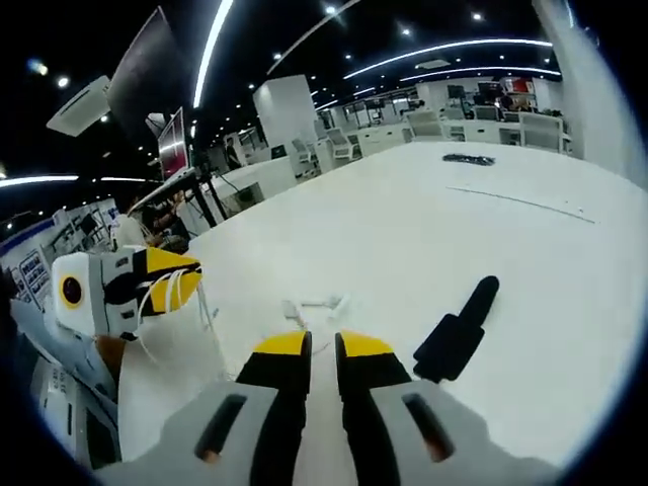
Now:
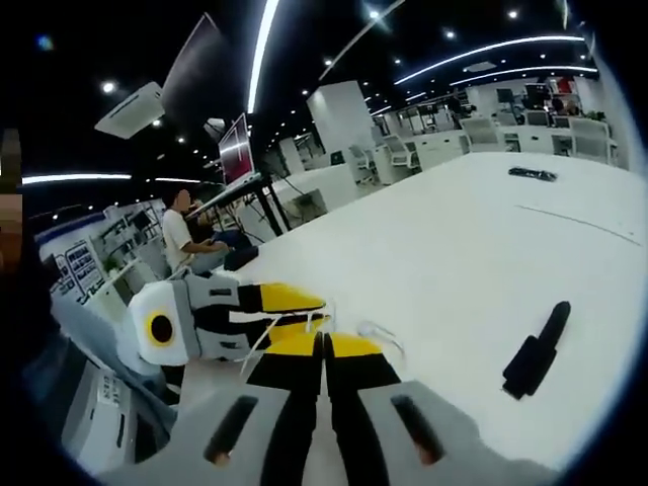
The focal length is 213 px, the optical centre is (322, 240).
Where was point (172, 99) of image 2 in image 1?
[118, 95]
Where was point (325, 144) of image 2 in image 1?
[268, 138]
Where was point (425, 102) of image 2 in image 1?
[373, 97]
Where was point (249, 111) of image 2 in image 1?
[195, 106]
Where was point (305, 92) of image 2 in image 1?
[251, 86]
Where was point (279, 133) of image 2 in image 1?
[224, 128]
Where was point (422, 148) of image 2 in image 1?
[365, 140]
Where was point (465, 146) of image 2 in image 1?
[408, 138]
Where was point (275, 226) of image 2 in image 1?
[211, 219]
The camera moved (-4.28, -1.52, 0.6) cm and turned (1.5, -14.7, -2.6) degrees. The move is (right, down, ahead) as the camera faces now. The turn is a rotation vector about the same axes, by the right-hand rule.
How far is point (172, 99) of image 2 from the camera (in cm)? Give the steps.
Same point in image 1: (118, 95)
Lens distortion: too large to triangulate
Depth by eye ≈ 63.4 cm
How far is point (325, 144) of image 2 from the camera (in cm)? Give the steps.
Same point in image 1: (268, 138)
Lens distortion: too large to triangulate
Depth by eye ≈ 472.1 cm
